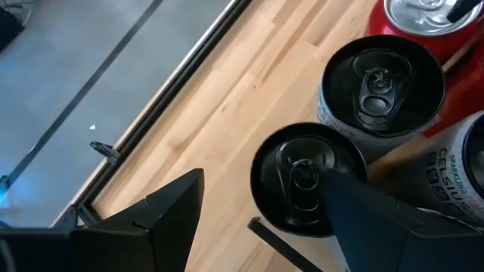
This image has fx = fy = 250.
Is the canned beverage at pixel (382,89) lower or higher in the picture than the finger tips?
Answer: The canned beverage at pixel (382,89) is higher in the picture.
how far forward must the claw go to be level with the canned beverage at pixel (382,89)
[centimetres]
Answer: It's 2.1cm.
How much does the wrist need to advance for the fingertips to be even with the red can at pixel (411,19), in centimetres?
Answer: Roughly 7.7cm.
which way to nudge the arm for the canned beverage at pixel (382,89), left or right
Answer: Right, that's it.
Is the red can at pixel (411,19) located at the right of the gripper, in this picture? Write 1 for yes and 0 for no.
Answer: 1
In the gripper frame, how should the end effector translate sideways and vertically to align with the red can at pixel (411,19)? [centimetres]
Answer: Move the gripper 9.7cm to the right and 7.4cm up.
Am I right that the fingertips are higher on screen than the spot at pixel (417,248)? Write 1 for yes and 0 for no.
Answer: 1.
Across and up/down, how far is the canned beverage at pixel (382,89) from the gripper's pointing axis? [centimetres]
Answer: You'd move 5.6cm to the right and 3.7cm up.
